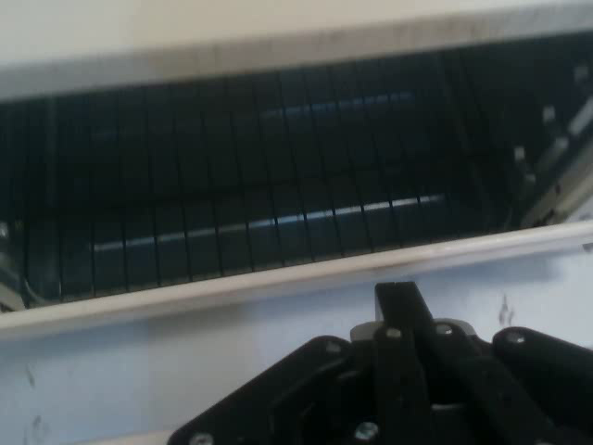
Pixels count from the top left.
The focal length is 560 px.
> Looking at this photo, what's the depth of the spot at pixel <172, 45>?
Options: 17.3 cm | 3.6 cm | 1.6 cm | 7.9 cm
17.3 cm
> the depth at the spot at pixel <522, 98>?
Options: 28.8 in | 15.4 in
15.4 in
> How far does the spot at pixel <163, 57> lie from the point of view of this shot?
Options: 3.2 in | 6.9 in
6.9 in
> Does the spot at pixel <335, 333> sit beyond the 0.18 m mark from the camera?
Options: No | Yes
Yes
